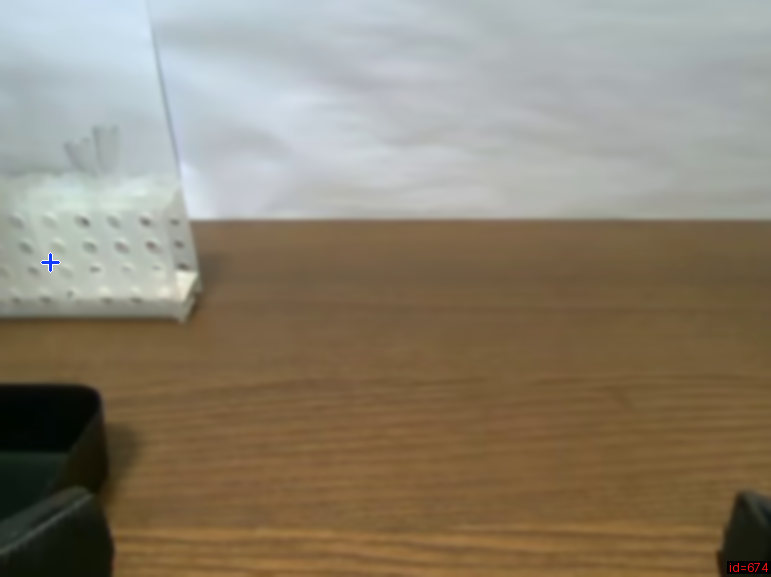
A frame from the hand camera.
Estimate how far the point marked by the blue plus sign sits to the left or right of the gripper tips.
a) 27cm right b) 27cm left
b
